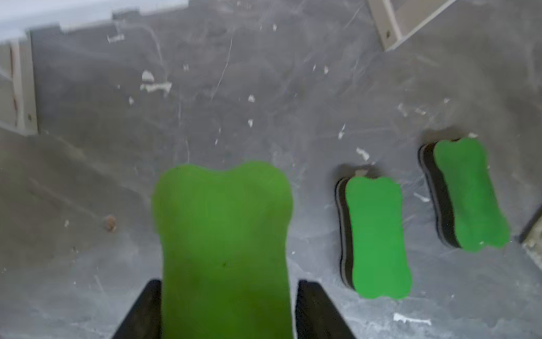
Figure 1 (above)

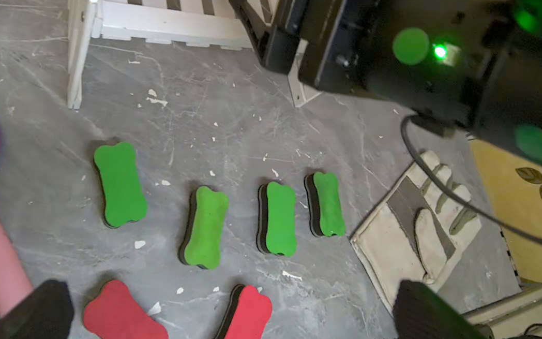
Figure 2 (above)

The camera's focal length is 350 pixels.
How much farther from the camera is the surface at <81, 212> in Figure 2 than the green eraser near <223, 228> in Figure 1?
21.3 cm
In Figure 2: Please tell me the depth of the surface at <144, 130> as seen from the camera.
roughly 35.6 cm
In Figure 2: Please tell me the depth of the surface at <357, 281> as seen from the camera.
roughly 47.0 cm
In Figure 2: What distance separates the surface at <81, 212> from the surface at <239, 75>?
roughly 24.2 cm
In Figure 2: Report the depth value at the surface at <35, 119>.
roughly 29.8 cm
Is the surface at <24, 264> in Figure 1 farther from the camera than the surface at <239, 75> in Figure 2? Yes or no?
no
